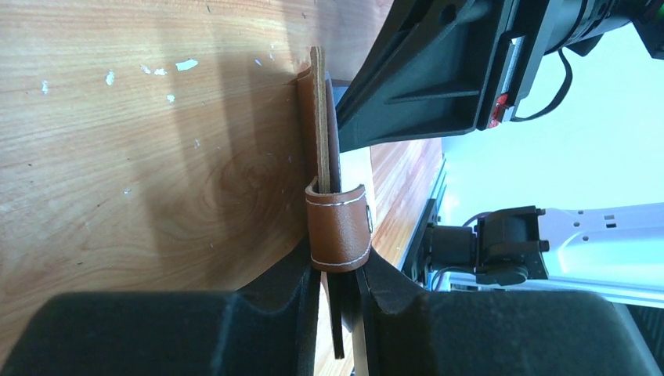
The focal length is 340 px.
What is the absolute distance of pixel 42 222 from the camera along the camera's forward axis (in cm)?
7.2

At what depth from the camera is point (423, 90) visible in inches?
6.69

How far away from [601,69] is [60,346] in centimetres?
74.9

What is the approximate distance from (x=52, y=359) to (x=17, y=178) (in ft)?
0.190

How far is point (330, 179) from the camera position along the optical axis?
104 mm

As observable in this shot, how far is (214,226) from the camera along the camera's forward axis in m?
0.118

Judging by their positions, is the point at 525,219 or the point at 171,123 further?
the point at 525,219

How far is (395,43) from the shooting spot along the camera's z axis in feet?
0.554

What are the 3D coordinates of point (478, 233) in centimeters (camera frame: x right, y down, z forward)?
(18.3, 5.5, 43.9)

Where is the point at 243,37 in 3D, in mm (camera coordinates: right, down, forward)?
(-37, -59, 130)

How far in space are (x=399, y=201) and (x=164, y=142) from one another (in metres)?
0.288

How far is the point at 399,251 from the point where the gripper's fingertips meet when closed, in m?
0.231

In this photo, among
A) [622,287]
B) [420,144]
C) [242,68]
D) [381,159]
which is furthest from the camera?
[622,287]

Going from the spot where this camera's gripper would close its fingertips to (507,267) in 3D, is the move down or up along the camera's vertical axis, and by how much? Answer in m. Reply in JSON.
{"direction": "down", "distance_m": 0.069}

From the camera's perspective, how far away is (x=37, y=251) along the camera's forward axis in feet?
0.235

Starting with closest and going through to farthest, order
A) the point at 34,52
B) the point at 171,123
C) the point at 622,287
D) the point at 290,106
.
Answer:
1. the point at 34,52
2. the point at 171,123
3. the point at 290,106
4. the point at 622,287

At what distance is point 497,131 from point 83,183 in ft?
2.336

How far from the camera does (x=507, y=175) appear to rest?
0.698 meters

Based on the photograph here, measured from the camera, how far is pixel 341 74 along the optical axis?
0.218 meters

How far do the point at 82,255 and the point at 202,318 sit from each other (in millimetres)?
67

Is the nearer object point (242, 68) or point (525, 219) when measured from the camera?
point (242, 68)

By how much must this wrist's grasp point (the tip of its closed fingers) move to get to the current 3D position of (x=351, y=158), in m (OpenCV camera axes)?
(0.009, -0.037, 0.041)

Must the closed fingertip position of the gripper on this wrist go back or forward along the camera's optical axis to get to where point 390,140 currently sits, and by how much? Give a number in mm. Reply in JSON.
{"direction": "forward", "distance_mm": 32}

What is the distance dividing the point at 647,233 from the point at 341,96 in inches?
13.39

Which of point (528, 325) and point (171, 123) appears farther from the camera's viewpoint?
point (171, 123)

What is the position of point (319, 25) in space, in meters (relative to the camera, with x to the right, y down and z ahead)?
(-0.010, -0.093, 0.189)

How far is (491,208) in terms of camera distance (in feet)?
2.427
